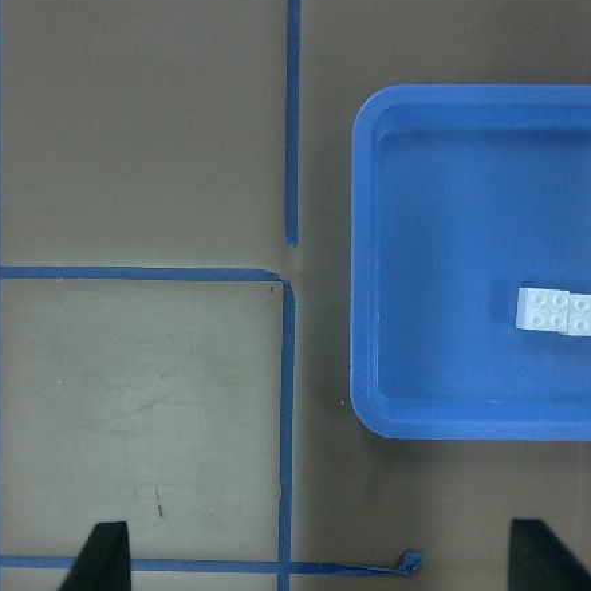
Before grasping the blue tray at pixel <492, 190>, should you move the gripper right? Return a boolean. true
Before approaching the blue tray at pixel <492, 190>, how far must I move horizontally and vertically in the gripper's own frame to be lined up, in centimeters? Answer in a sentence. The in-plane displacement from the gripper axis to the blue tray at pixel <492, 190> amounts to 15.9 centimeters right and 10.9 centimeters up.
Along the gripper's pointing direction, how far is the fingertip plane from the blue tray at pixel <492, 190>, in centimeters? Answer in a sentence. The axial distance from the jaws to the blue tray at pixel <492, 190> is 35.2 centimeters.
